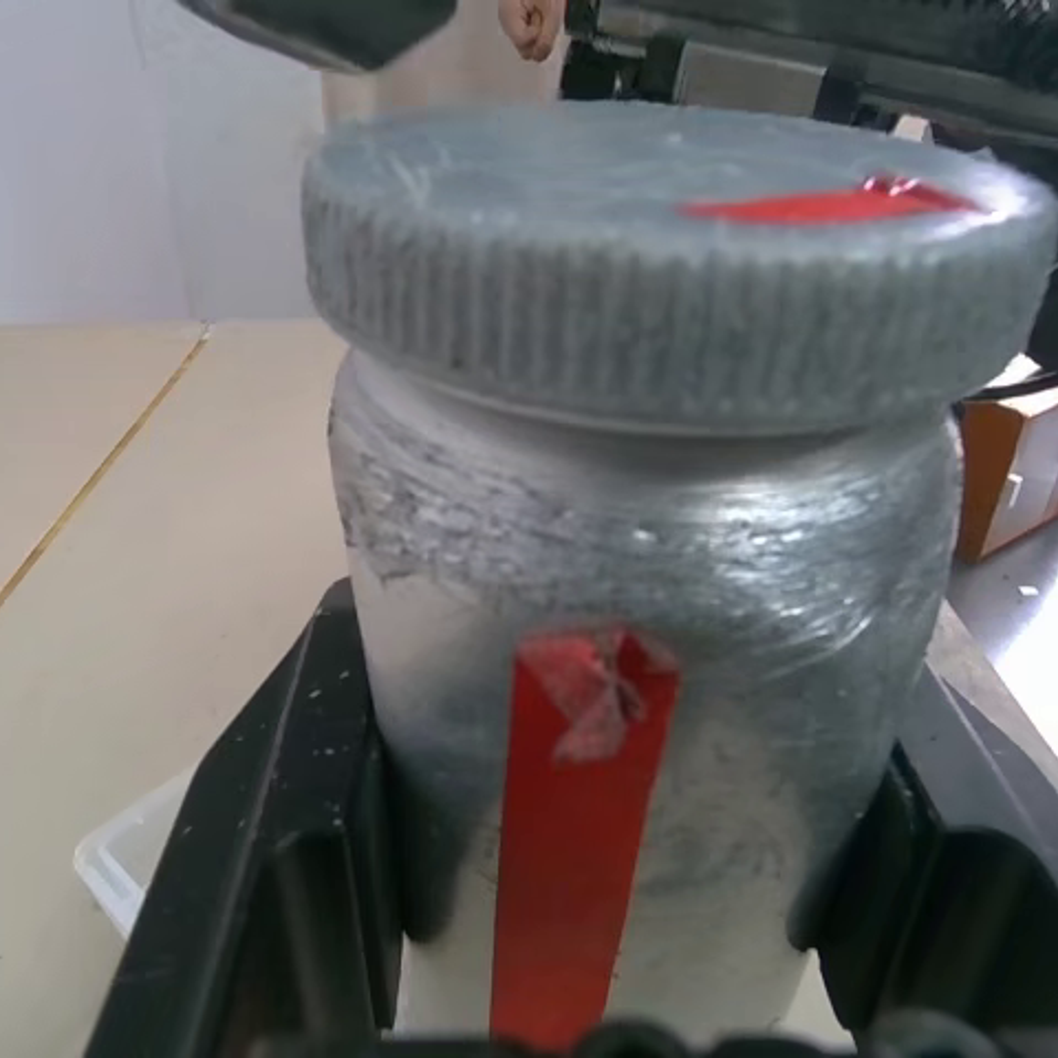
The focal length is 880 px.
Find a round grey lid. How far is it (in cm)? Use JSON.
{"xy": [602, 263], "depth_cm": 4.9}
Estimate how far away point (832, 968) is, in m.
0.070
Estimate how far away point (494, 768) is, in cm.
5.9
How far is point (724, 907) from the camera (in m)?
0.063
